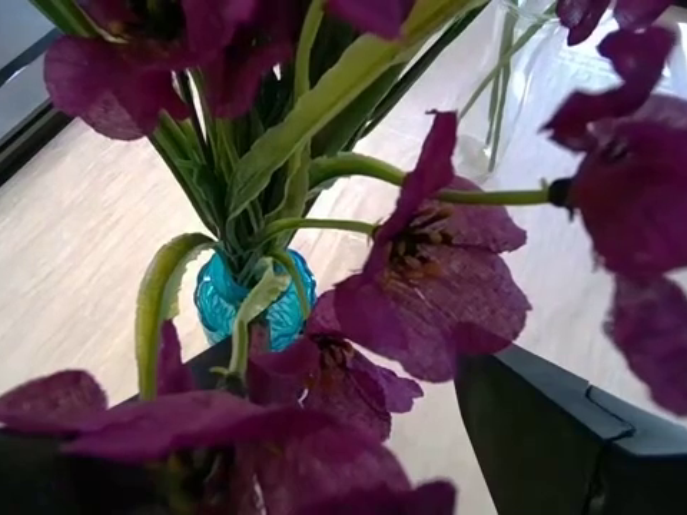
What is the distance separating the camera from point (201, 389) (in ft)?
0.228

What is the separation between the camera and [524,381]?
0.078 m

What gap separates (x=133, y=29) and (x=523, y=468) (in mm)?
94

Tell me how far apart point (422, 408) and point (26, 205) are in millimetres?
328

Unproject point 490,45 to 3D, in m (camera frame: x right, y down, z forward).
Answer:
(0.156, -0.227, 0.508)

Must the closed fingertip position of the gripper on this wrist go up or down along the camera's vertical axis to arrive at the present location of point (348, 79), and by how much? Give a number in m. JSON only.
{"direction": "up", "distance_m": 0.049}

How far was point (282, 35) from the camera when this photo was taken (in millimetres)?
73

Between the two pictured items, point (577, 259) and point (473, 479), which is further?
point (577, 259)

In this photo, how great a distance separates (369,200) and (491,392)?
0.985ft

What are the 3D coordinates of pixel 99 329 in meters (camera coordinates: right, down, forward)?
(-0.164, 0.048, 0.299)

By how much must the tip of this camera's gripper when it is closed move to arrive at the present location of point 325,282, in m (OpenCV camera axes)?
(-0.016, -0.002, 0.227)

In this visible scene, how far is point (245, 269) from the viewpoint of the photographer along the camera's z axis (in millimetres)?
131

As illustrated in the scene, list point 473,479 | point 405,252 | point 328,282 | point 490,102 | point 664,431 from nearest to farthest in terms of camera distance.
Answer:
point 664,431
point 405,252
point 473,479
point 328,282
point 490,102

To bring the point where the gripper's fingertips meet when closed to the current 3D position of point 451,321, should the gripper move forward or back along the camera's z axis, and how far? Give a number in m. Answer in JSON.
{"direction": "back", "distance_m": 0.027}

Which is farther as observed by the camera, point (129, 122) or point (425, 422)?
point (425, 422)

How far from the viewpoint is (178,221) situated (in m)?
0.349

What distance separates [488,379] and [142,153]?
36.8 centimetres

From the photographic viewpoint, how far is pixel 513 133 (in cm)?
44.0

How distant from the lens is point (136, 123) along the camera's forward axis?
0.075 m

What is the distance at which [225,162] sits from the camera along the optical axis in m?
0.097

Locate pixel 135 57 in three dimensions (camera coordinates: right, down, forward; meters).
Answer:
(-0.032, -0.031, 0.069)

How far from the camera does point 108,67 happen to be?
70 millimetres

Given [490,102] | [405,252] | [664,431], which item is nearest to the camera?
[664,431]

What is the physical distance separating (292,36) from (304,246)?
0.277 metres

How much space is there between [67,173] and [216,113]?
349 millimetres

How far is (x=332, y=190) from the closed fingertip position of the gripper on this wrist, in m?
0.281

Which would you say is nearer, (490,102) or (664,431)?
(664,431)
